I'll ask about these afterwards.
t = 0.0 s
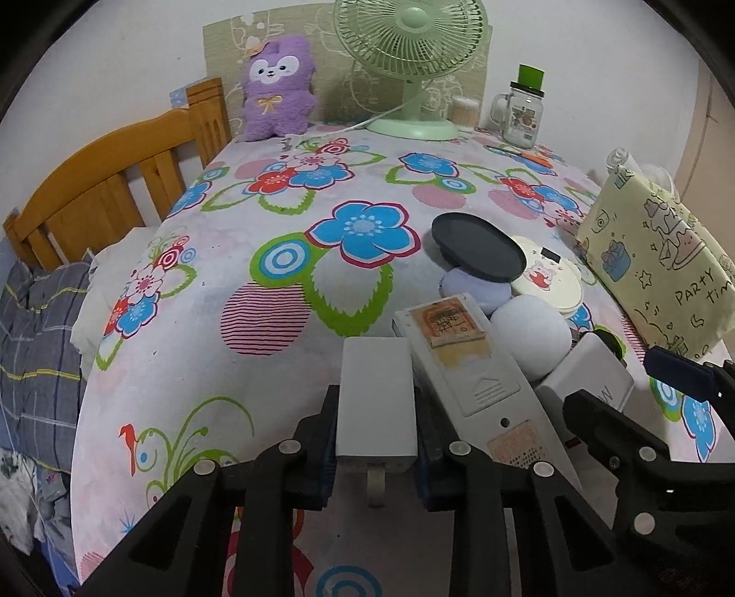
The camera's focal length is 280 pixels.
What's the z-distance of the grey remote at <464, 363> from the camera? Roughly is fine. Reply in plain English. The estimated depth of the grey remote at <464, 363> from the camera is 12 cm.
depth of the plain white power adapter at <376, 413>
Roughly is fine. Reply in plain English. The camera sees the plain white power adapter at <376, 413> at a depth of 9 cm.
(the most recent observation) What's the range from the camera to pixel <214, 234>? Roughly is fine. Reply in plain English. Pixel <214, 234> has a depth from the camera of 21 cm.
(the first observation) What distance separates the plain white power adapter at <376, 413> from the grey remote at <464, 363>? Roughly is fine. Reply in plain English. The Euclidean distance from the plain white power adapter at <376, 413> to the grey remote at <464, 363> measures 5 cm.
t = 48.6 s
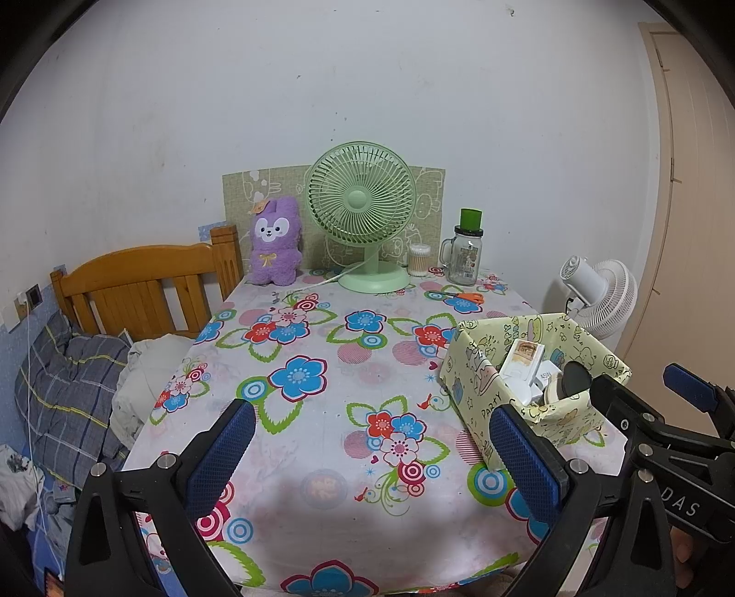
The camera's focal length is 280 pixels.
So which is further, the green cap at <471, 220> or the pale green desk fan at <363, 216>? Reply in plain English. Comparing the green cap at <471, 220> with the pale green desk fan at <363, 216>, the object at greater depth is the green cap.
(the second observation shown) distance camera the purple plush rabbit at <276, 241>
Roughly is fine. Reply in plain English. The purple plush rabbit at <276, 241> is at a depth of 62 cm.
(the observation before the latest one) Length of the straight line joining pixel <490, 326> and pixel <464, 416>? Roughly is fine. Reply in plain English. From pixel <490, 326> to pixel <464, 416> it is 5 cm.
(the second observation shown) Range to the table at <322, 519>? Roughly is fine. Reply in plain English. The camera is separated from the table at <322, 519> by 21 cm.
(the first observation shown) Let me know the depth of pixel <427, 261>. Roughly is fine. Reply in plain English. The z-distance from the camera to pixel <427, 261> is 19 cm.
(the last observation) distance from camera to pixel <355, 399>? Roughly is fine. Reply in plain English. Measured from the camera, pixel <355, 399> is 35 cm away.
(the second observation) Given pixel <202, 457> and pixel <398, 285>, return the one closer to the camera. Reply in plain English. In the depth comparison of pixel <202, 457> and pixel <398, 285>, the closer one is pixel <202, 457>.
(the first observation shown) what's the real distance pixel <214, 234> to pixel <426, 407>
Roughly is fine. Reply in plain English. Pixel <426, 407> lies at a distance from pixel <214, 234> of about 22 cm.
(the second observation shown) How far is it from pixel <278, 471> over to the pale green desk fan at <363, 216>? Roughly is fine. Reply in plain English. The distance of pixel <278, 471> from the pale green desk fan at <363, 216> is about 44 cm.
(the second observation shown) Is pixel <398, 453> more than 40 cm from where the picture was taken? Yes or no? No.
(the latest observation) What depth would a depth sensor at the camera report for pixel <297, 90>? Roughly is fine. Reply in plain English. Pixel <297, 90> sits 52 cm from the camera.
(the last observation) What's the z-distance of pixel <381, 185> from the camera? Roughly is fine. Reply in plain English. Seen from the camera, pixel <381, 185> lies at a depth of 47 cm.
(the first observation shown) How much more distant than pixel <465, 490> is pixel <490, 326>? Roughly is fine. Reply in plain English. The depth offset of pixel <490, 326> relative to pixel <465, 490> is 7 cm.
